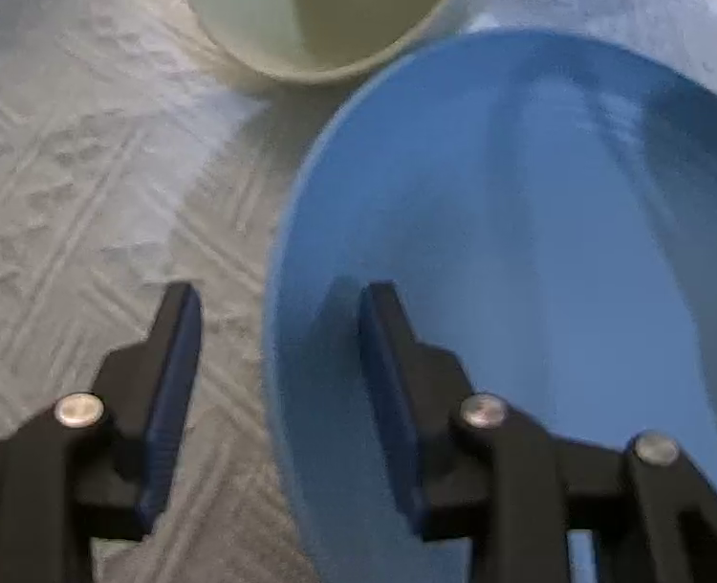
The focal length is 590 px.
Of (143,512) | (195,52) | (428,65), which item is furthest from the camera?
(195,52)

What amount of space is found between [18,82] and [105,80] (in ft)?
0.114

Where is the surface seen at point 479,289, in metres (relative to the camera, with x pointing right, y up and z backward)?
(0.033, 0.000, -0.157)

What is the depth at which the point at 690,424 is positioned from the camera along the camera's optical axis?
0.502ft

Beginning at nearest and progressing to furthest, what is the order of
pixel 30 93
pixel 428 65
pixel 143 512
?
pixel 143 512
pixel 428 65
pixel 30 93

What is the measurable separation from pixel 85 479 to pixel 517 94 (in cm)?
16.1

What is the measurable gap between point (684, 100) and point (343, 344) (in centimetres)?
14.3

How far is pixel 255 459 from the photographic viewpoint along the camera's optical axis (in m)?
0.143

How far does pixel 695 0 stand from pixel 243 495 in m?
0.340

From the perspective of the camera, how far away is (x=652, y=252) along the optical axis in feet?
0.570

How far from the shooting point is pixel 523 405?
0.147 m

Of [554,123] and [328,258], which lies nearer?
[328,258]

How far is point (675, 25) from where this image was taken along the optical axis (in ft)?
0.846

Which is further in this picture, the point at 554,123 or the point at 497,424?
the point at 554,123

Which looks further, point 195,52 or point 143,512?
point 195,52

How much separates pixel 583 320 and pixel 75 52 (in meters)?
0.200

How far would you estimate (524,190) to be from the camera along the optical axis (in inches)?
6.76

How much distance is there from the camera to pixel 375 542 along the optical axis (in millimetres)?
110

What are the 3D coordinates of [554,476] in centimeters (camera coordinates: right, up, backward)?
(2.7, -2.6, -7.5)

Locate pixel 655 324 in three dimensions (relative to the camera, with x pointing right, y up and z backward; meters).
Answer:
(0.092, -0.014, -0.166)

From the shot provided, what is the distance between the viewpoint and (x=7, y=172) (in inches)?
6.38

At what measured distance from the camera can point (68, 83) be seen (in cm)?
18.2

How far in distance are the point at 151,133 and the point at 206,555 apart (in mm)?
131
